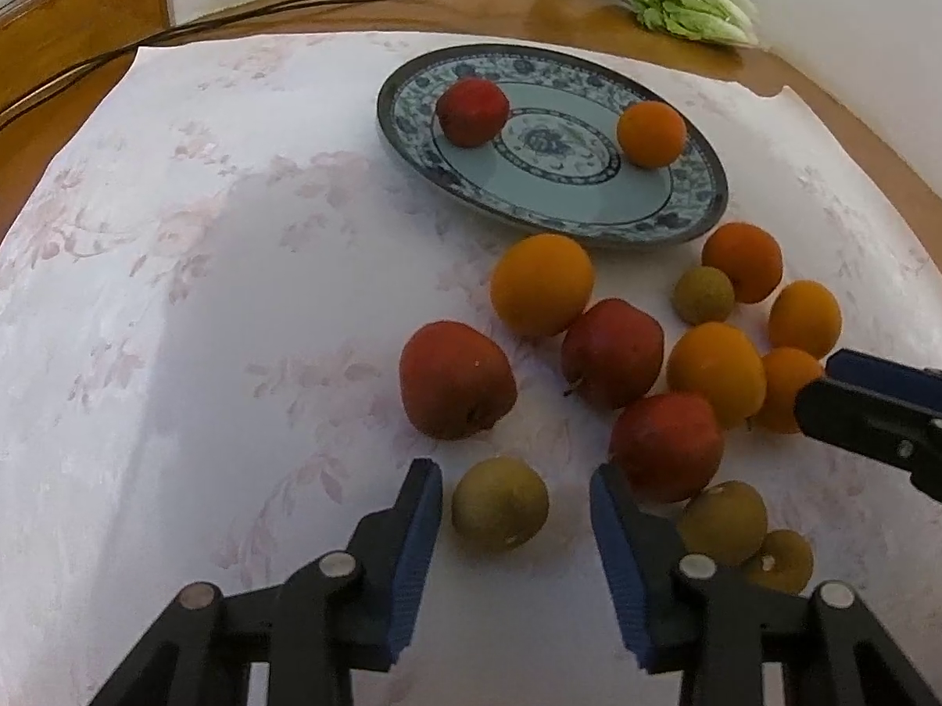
If I stand where the camera is, which way do I move my hand to go from the orange at (651, 132) to the apple, left or right? -> left
Which would survive longer if the image were gradually cropped from the right: the orange at (651, 132) or the small round fruit at (499, 503)? -> the small round fruit
Picture a shutter sliding up over the image from the bottom. Which gets covered first: the small round fruit at (499, 503) or the apple? -> the small round fruit
Flicking between left and right images of a stereo camera here, which would appear to jump more: the small round fruit at (499, 503) or the orange at (651, 132)? -> the small round fruit
If the lens is focused on the small round fruit at (499, 503), should I tell the photographer to turn the focus farther or nearer to sharpen the apple? -> farther
Someone sees this photo directly on a screen. Which half, left or right, should they look at to find the part of the plate at (689, 209)? -> right
